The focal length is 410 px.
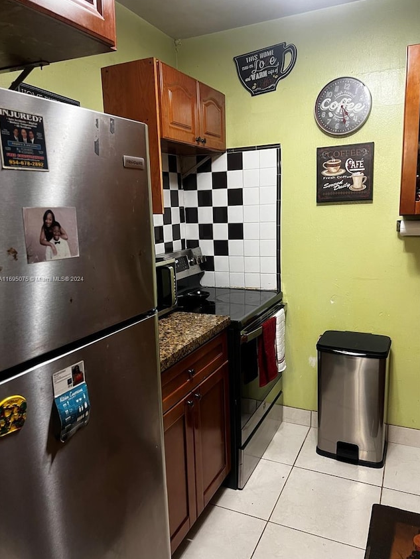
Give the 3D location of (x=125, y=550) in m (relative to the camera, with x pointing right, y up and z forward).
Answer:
(-0.24, -0.77, 1.17)

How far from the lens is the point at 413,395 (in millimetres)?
2487

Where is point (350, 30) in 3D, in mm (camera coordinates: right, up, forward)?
(785, 1395, 2307)

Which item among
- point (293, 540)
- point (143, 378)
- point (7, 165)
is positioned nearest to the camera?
point (7, 165)

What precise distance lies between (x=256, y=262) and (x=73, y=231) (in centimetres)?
194

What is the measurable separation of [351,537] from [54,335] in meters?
1.73

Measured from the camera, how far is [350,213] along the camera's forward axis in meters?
2.46

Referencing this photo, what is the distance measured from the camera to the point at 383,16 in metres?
2.23

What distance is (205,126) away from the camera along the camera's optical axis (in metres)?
2.42

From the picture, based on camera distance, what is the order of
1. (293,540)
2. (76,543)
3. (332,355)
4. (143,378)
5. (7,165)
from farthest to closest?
(332,355) → (293,540) → (143,378) → (76,543) → (7,165)

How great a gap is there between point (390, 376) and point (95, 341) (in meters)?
2.09

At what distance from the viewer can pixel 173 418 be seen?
1627 millimetres

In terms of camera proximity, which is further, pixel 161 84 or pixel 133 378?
pixel 161 84

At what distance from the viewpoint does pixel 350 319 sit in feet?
8.44

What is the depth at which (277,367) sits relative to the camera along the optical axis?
2475 mm

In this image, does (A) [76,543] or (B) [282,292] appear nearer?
(A) [76,543]

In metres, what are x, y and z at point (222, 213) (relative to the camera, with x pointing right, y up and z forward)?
(0.09, 0.44, 2.78)

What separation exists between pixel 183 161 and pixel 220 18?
86 centimetres

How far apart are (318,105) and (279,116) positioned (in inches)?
9.6

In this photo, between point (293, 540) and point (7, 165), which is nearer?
point (7, 165)

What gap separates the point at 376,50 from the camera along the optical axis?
7.42 ft

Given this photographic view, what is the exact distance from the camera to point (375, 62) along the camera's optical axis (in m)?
2.27

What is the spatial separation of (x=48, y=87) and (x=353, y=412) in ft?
7.52
